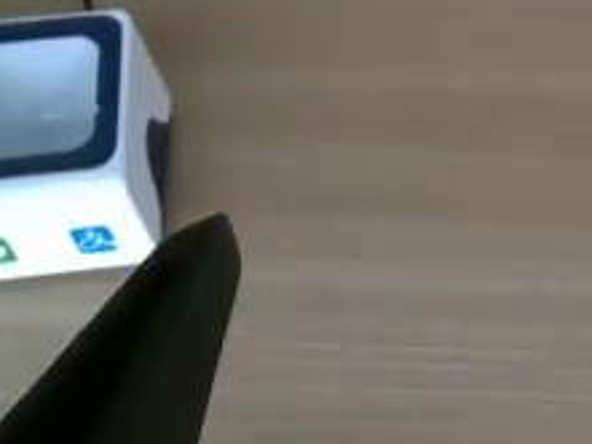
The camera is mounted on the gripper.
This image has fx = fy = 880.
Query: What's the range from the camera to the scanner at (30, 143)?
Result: 42.9 centimetres
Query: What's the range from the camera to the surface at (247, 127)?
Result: 49.5 centimetres
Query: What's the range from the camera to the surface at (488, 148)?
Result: 46.2 centimetres
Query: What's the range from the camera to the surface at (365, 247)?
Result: 43.8 centimetres
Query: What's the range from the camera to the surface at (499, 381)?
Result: 38.5 centimetres
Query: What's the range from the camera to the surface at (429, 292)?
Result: 41.8 centimetres
